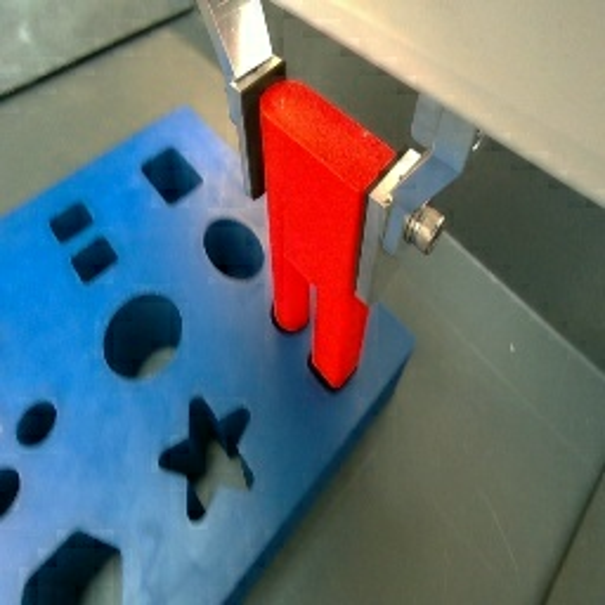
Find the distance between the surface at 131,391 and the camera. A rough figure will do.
19 centimeters
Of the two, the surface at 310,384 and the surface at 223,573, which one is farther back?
the surface at 310,384
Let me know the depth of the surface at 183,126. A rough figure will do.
28 centimeters
